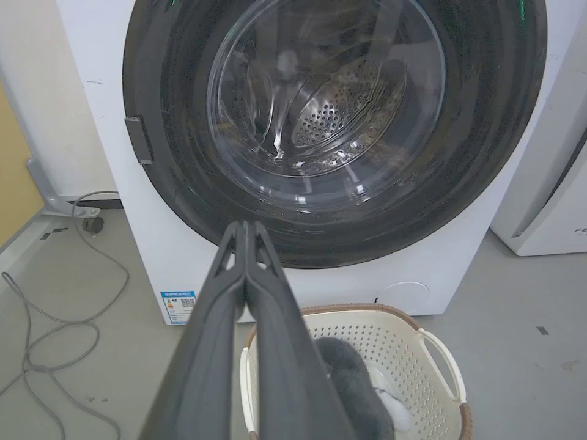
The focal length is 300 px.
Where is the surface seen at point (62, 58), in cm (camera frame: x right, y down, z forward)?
(-64.3, -45.4, 72.8)

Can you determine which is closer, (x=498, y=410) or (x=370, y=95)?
(x=370, y=95)

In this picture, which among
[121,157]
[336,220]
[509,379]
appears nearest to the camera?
[121,157]

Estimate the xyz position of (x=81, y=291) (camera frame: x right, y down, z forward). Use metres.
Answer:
(-0.577, 0.198, 0.743)

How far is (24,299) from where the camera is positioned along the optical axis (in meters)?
0.716

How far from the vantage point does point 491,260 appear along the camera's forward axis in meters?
0.877

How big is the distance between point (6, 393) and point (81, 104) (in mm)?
768

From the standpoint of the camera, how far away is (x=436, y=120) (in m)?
0.413

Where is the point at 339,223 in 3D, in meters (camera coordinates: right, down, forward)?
(0.069, 0.005, 0.472)

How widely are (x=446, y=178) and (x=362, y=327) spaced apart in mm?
303

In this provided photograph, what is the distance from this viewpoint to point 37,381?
0.551m

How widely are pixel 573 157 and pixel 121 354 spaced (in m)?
1.087

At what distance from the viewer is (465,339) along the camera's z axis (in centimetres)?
68.5

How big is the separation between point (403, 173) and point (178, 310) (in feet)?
1.639

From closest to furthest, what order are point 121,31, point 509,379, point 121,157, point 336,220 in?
point 121,31
point 121,157
point 336,220
point 509,379

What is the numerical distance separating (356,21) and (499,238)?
829 mm

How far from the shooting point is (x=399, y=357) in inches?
22.00

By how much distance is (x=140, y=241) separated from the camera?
486 millimetres

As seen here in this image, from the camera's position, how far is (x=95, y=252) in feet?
2.846

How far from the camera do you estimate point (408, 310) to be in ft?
2.209

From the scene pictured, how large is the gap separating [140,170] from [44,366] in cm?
53.5

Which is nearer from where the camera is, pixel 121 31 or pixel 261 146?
pixel 121 31
